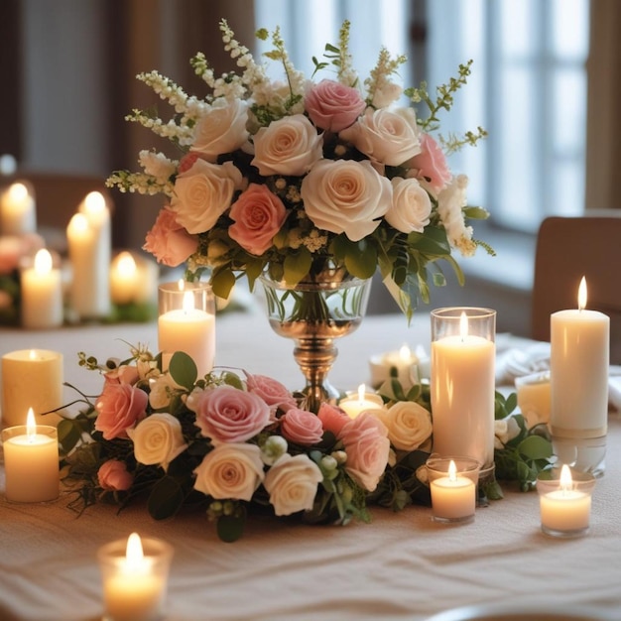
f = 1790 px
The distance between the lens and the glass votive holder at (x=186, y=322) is 222 cm.
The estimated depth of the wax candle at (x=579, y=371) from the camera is 210 cm.
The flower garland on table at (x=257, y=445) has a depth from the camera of 193 cm.
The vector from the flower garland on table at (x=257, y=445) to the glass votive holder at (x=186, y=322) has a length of 33 cm.
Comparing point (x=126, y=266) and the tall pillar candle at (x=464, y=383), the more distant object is point (x=126, y=266).
